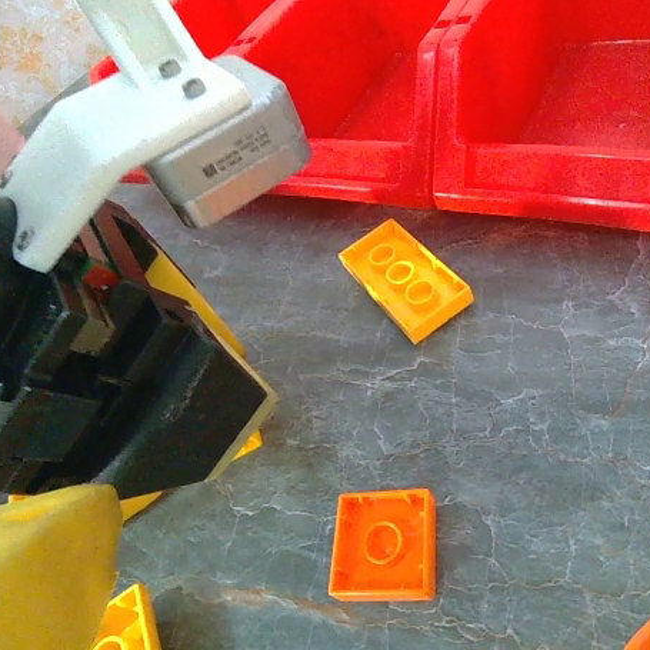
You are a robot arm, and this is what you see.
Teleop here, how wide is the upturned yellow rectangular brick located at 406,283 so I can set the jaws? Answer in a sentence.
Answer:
I'd say 3.3 cm.
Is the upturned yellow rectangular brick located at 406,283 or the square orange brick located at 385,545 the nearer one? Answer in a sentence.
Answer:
The square orange brick is nearer.
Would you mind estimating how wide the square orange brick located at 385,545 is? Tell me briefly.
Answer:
3.3 cm wide.
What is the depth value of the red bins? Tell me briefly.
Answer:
Around 28.9 cm.
